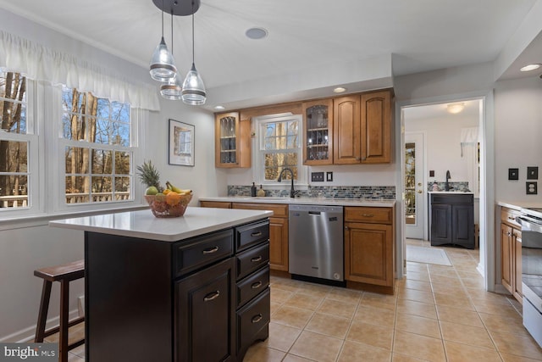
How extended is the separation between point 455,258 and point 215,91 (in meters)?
4.14

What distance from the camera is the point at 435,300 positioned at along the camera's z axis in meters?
2.69

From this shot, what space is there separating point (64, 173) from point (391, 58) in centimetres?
312

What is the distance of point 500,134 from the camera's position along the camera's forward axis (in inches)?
113

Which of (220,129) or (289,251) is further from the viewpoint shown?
(220,129)

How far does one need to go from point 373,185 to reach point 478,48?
168cm

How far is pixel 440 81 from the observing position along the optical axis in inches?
122

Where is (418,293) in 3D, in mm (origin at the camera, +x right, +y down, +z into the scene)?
(1509, 1150, 2861)

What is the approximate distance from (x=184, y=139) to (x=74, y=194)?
1.43 m

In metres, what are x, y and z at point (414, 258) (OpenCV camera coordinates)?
(2.12, 1.14, 4.14)

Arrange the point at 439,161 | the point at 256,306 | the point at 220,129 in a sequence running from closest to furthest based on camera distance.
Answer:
the point at 256,306
the point at 220,129
the point at 439,161

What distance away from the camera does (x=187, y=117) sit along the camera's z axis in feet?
11.9

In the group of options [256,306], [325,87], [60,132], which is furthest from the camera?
[325,87]

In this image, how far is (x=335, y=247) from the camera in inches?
117

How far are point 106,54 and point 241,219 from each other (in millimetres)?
2168

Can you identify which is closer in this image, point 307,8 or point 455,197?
point 307,8

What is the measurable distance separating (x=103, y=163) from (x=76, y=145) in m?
0.30

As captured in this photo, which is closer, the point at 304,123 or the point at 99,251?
the point at 99,251

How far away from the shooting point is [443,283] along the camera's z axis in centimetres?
312

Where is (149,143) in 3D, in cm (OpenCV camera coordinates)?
(-134, -41, 309)

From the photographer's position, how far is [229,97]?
3.60 meters

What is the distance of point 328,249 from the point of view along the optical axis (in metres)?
3.01

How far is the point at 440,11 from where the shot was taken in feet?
6.67
